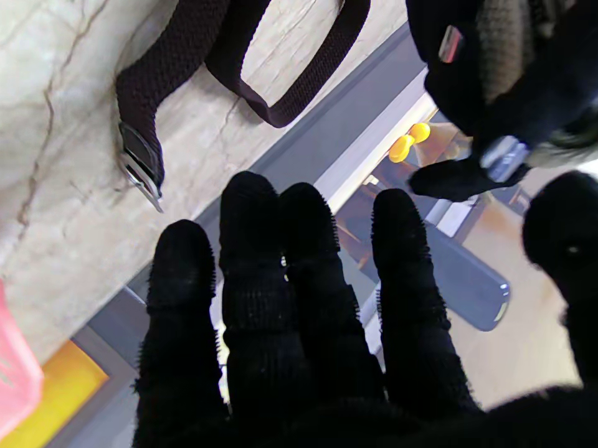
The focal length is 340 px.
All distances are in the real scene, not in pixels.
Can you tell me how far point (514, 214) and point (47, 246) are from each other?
0.536 meters

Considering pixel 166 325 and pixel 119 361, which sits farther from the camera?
pixel 119 361

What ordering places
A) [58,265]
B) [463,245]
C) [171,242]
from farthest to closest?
[463,245] → [58,265] → [171,242]

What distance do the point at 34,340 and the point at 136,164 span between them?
0.225 meters

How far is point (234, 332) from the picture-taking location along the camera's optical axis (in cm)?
8.8

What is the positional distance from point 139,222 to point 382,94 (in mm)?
415

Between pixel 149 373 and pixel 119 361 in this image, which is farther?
pixel 119 361

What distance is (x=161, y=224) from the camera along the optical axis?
0.397 m

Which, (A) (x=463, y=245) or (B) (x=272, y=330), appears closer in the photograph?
(B) (x=272, y=330)

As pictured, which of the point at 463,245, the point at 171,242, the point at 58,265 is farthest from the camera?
the point at 463,245

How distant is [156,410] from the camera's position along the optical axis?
9.1cm

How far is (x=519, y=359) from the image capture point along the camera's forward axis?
0.393 metres

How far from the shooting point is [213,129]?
13.40 inches

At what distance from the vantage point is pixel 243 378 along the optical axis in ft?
0.272

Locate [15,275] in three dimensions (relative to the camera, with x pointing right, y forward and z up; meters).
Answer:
(-0.197, 0.260, -0.037)

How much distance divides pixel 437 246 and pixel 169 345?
41.0 cm

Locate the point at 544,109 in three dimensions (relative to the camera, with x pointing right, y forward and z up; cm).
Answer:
(7.9, 10.1, 3.7)

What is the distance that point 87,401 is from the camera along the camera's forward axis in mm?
385

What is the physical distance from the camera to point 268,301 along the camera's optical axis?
91mm

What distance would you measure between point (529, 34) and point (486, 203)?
15.77 inches

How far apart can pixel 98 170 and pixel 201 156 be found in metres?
0.120

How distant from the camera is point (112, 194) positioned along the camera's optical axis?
28.6cm

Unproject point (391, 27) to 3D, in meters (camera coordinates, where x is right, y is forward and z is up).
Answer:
(0.165, 0.586, 0.349)
